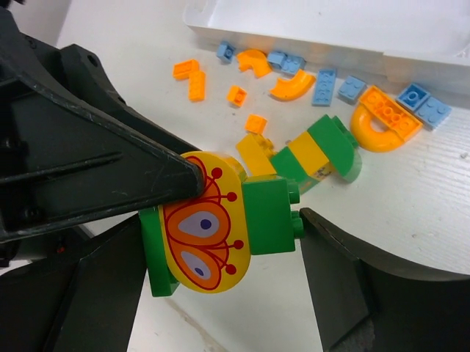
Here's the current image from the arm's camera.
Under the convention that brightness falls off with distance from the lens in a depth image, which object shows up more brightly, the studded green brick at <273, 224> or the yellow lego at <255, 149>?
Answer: The studded green brick.
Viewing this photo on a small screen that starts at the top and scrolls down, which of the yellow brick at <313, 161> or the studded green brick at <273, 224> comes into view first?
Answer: The yellow brick.
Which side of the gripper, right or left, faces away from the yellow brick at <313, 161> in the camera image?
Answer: Left.
